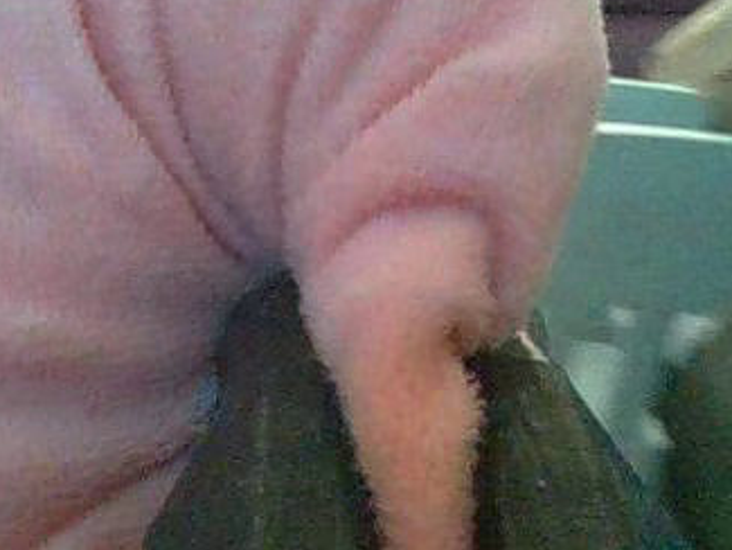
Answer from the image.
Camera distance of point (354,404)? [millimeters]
65
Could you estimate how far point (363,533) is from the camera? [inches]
2.4
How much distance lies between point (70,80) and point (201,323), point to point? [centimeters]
2.8
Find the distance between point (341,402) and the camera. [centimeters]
6.6
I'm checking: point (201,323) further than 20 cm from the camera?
No
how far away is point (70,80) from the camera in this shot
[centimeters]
8.9
